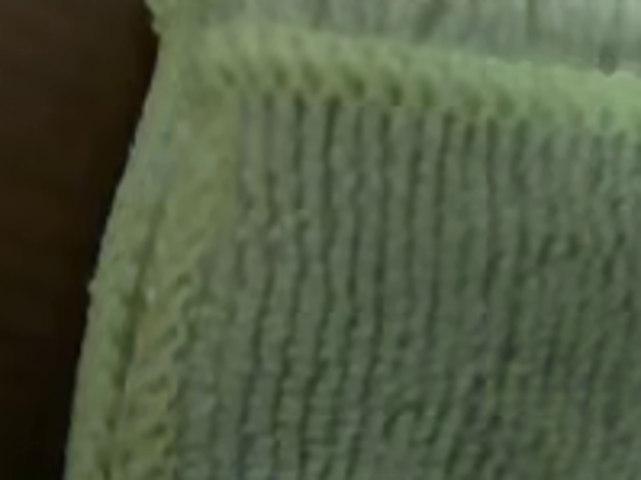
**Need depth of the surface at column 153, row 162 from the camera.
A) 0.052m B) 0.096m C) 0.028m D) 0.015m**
B) 0.096m

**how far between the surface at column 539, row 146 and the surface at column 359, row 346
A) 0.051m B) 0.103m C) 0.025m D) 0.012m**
C) 0.025m

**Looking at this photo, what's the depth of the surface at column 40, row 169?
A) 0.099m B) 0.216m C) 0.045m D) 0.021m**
A) 0.099m

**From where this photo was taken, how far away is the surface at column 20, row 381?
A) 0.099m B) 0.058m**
A) 0.099m

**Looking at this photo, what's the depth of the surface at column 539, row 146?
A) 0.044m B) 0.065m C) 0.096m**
C) 0.096m

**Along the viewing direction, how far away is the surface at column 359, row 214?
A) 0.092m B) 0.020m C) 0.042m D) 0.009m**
A) 0.092m

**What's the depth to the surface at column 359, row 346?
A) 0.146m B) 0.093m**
B) 0.093m

